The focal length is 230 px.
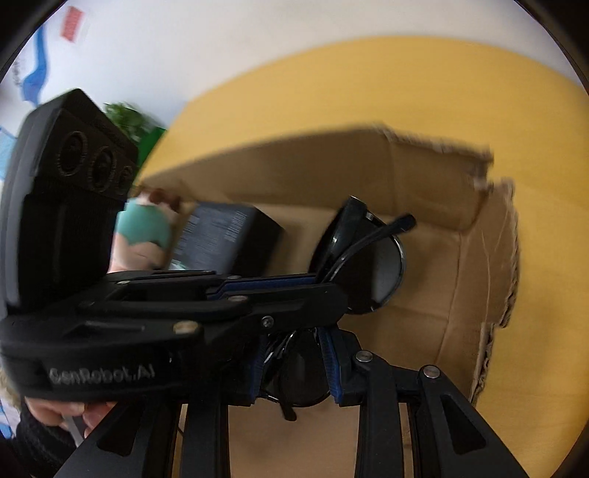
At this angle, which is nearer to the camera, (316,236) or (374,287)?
(374,287)

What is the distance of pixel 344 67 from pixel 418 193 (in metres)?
0.331

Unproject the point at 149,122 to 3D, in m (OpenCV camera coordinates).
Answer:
(-0.713, -0.655, 0.829)

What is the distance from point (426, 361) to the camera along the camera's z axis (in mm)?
120

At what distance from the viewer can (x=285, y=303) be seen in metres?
0.088

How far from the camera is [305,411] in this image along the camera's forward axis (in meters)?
0.146

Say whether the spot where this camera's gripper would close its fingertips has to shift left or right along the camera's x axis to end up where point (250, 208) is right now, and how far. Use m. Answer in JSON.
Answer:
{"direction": "left", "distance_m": 0.034}

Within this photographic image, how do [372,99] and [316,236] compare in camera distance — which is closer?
[316,236]

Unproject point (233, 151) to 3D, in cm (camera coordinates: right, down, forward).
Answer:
(-4.8, -8.5, 17.2)

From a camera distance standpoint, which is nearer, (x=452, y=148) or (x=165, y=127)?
(x=452, y=148)

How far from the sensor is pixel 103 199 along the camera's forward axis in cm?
6.3

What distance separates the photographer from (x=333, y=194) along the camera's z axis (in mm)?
176

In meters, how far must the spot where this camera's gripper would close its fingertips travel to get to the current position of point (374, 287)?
0.049

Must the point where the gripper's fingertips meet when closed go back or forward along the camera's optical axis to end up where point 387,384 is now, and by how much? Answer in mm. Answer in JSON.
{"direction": "back", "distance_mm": 66}

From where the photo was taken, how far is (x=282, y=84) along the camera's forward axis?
357 millimetres

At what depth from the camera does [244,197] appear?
0.241 meters

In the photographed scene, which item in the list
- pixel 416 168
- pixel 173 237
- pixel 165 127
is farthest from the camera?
pixel 165 127

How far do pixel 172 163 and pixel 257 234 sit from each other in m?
0.441

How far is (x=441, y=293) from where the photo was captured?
130 mm

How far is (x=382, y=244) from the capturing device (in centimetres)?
11.9

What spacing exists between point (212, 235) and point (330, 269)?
0.121m

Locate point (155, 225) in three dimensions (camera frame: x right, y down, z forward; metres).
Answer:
(-0.180, -0.037, 0.260)

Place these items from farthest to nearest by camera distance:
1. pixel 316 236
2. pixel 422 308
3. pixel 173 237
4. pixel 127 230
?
pixel 173 237 > pixel 127 230 > pixel 316 236 > pixel 422 308

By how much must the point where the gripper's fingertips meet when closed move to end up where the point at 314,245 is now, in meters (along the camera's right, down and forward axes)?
(0.018, -0.043, 0.062)

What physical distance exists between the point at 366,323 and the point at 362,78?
339 millimetres

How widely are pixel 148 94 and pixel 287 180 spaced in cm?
97.9

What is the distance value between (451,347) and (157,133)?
1286 millimetres
